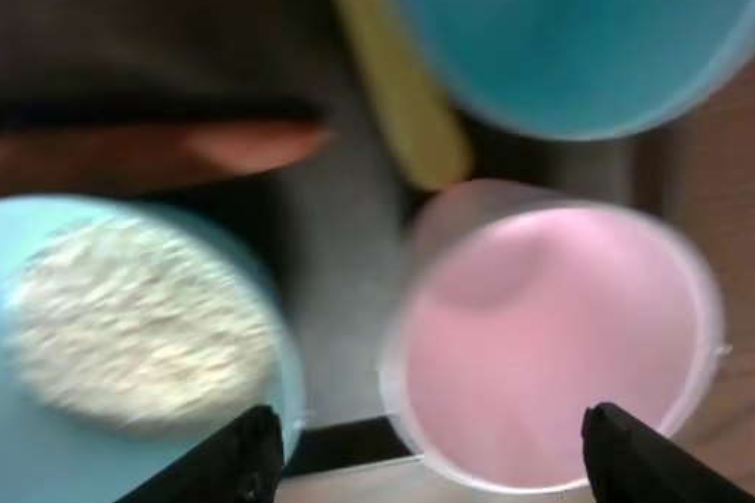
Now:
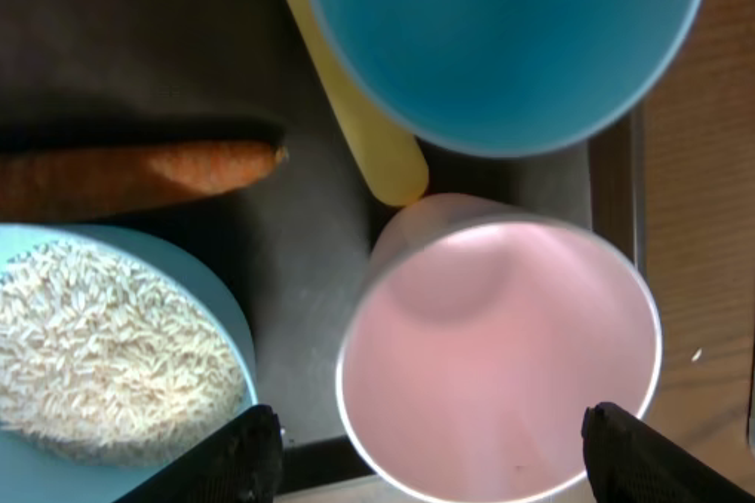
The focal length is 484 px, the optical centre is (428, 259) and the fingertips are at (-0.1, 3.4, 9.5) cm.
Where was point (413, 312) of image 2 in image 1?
[450, 299]
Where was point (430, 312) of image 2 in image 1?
[466, 299]
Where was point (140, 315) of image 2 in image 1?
[176, 292]
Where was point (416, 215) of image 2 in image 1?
[456, 200]
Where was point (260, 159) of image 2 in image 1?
[299, 140]
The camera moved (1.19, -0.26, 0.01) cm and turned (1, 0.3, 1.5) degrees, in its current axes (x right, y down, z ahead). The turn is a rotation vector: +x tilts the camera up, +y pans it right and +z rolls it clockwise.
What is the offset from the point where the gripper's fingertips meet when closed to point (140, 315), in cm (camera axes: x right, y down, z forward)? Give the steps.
Match in image 1: (176, 292)
Lens distortion: small
Without the rotation = (176, 292) rotated by (-1, -0.3, -1.5) degrees = (173, 307)
Disparity in x = 173 - 140 = 33 px
Pixels from centre = 173 - 428 = -255 px
Depth = (focal length * move right - pixels from centre * move ahead) / disparity = (484 * 1.19 - (-255) * 0.01) / 33 = (575.96 - (-2.55)) / 33 = 578.51 / 33 = 17.5 cm
Right of the camera = (x - centre x) * depth / focal length = (140 - 428) * 17.5 / 484 = -10.4 cm
Down from the camera = (y - centre y) * depth / focal length = (315 - 259) * 17.5 / 484 = 2.0 cm
From the fingertips = (right, down, depth) - fingertips = (-10.4, 2.0, 17.5) - (-0.1, 3.4, 9.5) = (-10.3, -1.4, 8.0) cm
Between the fingers? no
